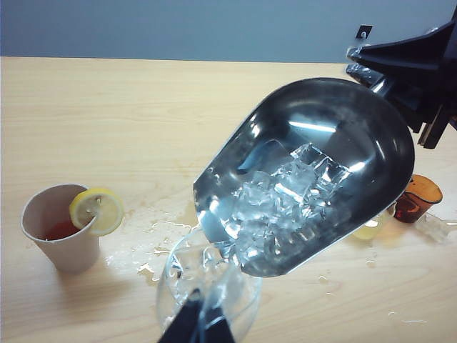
What is the projected distance from the fingertips to the lemon slice at (97, 211) along the approach direction? I need it in cm. Reply in plain English.
Approx. 21.5 centimeters.
Operator check: the paper cup at (61, 229) left or right of TCP? Reply in plain English.
Left.
Along the gripper's pointing direction, would the paper cup at (61, 229) lie beyond a 40 centimeters advance?
nope
